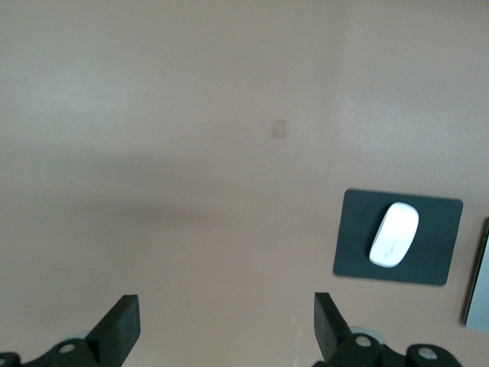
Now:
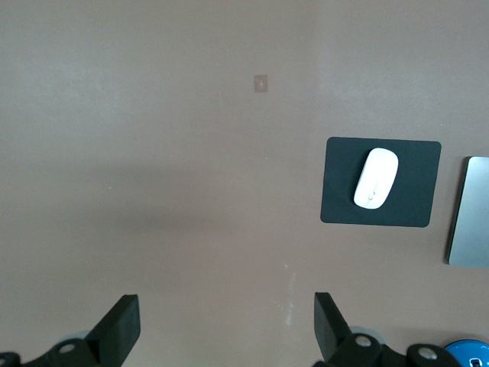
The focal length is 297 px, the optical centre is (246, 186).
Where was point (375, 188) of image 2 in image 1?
[393, 245]
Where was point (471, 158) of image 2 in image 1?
out of view
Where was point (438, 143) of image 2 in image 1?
[460, 201]
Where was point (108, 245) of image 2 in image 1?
[102, 287]
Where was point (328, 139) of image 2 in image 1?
[347, 190]
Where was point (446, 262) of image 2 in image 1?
[463, 324]
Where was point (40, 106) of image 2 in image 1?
[41, 137]
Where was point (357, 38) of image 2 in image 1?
[382, 89]
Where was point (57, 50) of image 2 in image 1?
[65, 81]
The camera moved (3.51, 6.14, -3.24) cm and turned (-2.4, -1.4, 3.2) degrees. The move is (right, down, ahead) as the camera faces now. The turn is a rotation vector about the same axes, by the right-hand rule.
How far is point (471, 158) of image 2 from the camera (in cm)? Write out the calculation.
Same point in image 1: out of view, so can't triangulate
Depth by eye ≈ 53.2 cm
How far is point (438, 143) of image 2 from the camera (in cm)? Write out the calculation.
Same point in image 1: (460, 201)
Lens distortion: small
With the camera's turn undone = (460, 201) rotated by (2.4, 1.4, -3.2) degrees = (471, 176)
Shift in x = 471 - 438 = 33 px
Pixels from centre = 471 - 246 = 225 px
Depth = (focal length · move right - pixels from centre · move ahead) / shift = (297 · 3.51 - 225 · (-3.24)) / 33 = (1042.47 - (-729)) / 33 = 1771.47 / 33 = 53.7 cm
